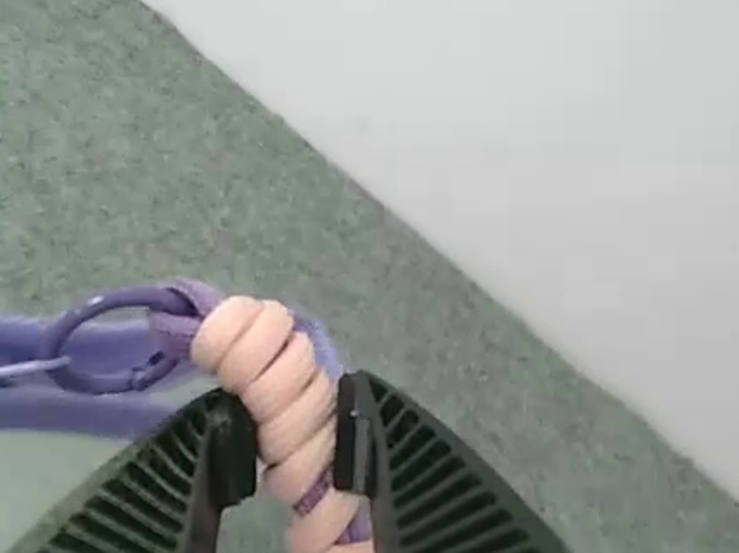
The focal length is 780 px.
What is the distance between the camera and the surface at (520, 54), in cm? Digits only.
43.4
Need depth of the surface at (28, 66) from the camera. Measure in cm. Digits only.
47.0
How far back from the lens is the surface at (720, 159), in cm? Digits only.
42.5
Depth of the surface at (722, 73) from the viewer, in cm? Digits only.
39.9
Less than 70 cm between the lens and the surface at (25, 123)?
Yes.
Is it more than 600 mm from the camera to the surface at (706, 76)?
No.
